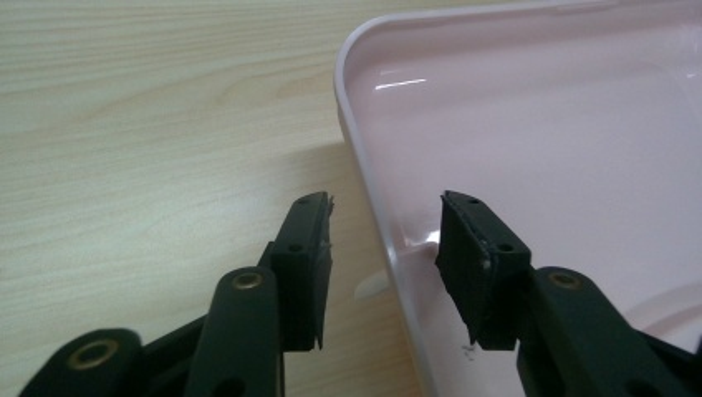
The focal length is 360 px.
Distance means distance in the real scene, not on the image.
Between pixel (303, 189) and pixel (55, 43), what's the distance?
0.148 metres
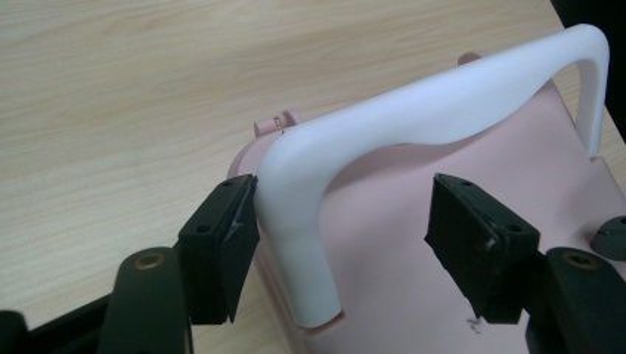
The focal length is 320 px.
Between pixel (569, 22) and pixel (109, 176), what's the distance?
0.626 metres
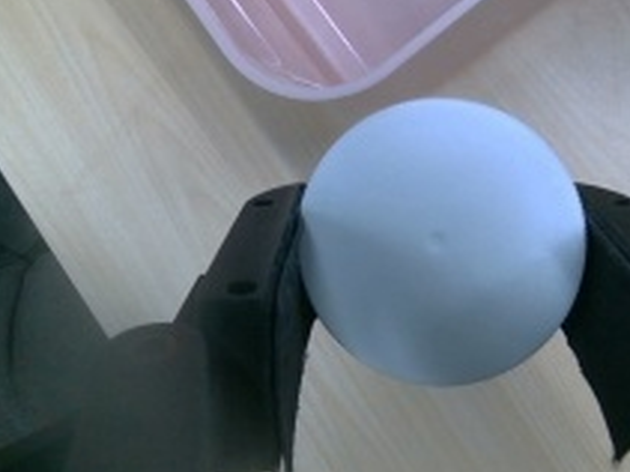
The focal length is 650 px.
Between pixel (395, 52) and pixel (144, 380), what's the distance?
0.220 metres
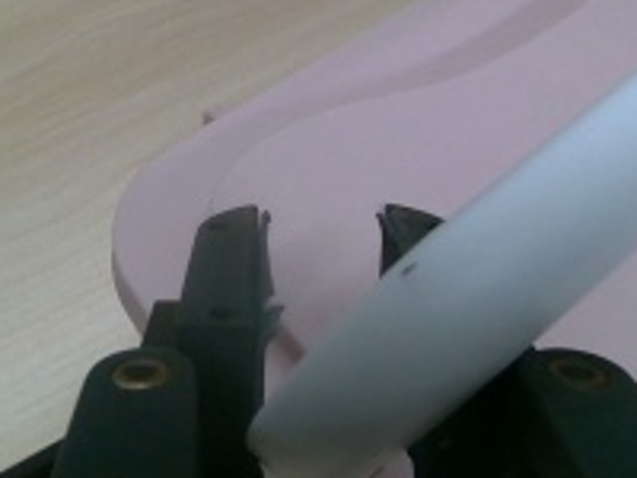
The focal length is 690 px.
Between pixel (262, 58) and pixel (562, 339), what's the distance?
0.225 metres
